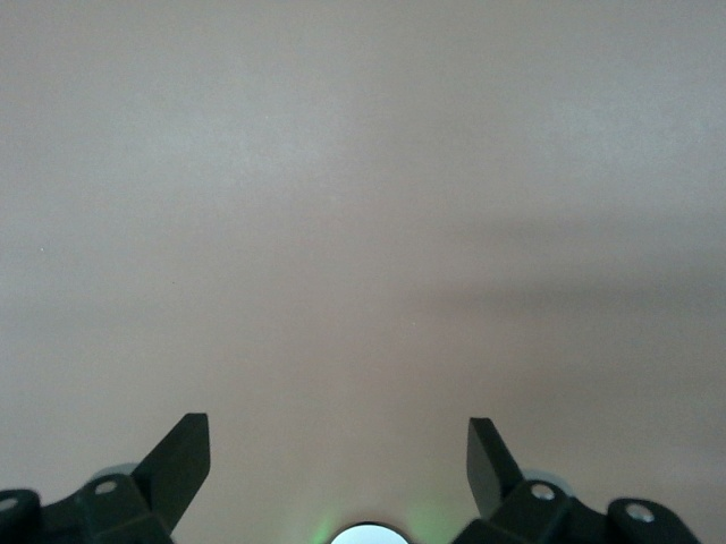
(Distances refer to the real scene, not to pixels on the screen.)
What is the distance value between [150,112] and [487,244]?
0.487 m

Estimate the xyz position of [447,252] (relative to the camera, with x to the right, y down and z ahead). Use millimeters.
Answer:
(111, -34, 606)

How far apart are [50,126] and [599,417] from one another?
0.881 m

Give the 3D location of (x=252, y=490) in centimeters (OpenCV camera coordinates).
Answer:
(-18.3, 34.2, 70.1)

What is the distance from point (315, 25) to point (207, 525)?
77.4cm

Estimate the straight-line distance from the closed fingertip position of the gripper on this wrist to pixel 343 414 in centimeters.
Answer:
52.2

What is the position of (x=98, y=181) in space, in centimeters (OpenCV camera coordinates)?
(-37.4, -13.2, 60.7)

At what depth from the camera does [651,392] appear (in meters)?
0.636

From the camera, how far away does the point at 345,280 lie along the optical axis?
62.1cm

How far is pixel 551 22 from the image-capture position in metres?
0.539

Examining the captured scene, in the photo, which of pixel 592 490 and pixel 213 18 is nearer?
pixel 213 18

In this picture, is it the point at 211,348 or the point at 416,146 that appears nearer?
the point at 416,146

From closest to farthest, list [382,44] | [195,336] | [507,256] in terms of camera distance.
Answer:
1. [382,44]
2. [507,256]
3. [195,336]

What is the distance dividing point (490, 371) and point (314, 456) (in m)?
0.300

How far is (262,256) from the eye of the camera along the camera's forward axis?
0.619 m

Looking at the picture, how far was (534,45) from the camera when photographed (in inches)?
21.50

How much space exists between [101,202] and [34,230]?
0.112m

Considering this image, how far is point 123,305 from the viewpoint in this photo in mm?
644

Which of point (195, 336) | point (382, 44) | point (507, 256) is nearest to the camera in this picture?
point (382, 44)

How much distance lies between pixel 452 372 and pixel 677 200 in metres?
0.381

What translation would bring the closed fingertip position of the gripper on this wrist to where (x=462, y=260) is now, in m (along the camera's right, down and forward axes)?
(0.142, -0.085, 0.443)

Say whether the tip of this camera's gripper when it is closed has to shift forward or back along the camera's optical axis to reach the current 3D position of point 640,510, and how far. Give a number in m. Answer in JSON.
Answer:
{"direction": "back", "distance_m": 0.068}

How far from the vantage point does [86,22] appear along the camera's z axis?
56.3 centimetres

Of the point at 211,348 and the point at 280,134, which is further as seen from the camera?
the point at 211,348

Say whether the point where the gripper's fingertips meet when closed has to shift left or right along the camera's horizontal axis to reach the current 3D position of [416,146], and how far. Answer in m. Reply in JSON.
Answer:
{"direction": "right", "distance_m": 0.077}

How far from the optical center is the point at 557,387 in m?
0.641

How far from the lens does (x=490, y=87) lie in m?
0.559
